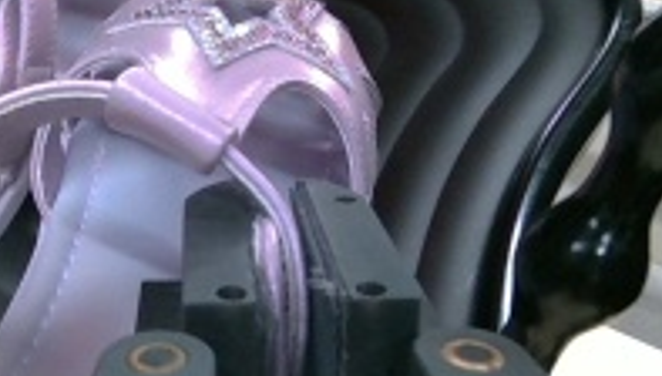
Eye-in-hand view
Range to the sandal near (166, 182)? (Unit: cm)
Answer: 12.7 centimeters
Depth reading at pixel (162, 364)? (Unit: cm)
Answer: 6.8 centimeters
how far is it the sandal near (166, 182) to pixel (31, 354)
(Unit: cm)
Answer: 3.8 centimeters
